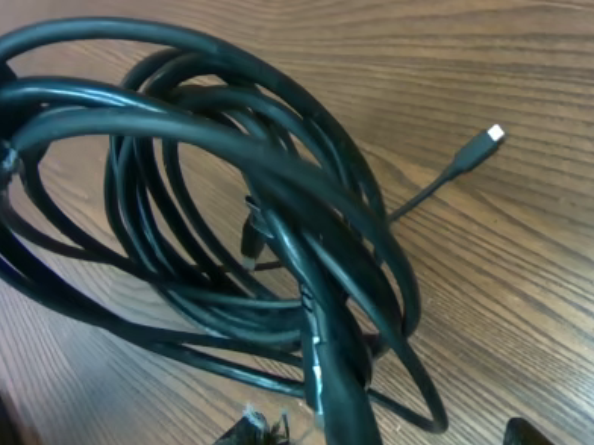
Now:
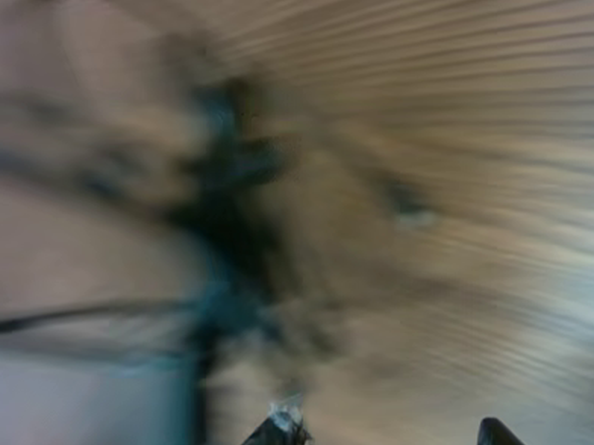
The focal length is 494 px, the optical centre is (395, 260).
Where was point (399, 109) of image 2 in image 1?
[483, 177]
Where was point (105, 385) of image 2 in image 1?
[98, 332]
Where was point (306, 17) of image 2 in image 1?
[418, 62]
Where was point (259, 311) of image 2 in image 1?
hidden
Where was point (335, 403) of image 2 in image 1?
hidden
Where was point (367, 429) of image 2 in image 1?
out of view
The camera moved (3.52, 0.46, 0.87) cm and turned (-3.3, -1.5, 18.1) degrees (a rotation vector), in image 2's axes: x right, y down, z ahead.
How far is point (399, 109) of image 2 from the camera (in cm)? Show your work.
Same point in image 1: (483, 177)
Lens distortion: small
Corrected for the turn = (483, 177) rotated by (3.3, 1.5, -18.1) degrees = (462, 122)
Disparity in x = 462 - 399 = 63 px
Pixels from centre = 462 - 395 = 67 px
Depth = (focal length * move right - pixels from centre * move ahead) / disparity = (494 * 3.52 - 67 * 0.87) / 63 = (1738.88 - 58.29) / 63 = 1680.59 / 63 = 26.7 cm
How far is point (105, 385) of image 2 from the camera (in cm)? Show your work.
Same point in image 1: (98, 332)
Lens distortion: small
Corrected for the turn = (98, 332) rotated by (3.3, 1.5, -18.1) degrees = (150, 387)
Disparity in x = 150 - 105 = 45 px
Pixels from centre = 150 - 395 = -245 px
Depth = (focal length * move right - pixels from centre * move ahead) / disparity = (494 * 3.52 - (-245) * 0.87) / 45 = (1738.88 - (-213.15)) / 45 = 1952.03 / 45 = 43.4 cm
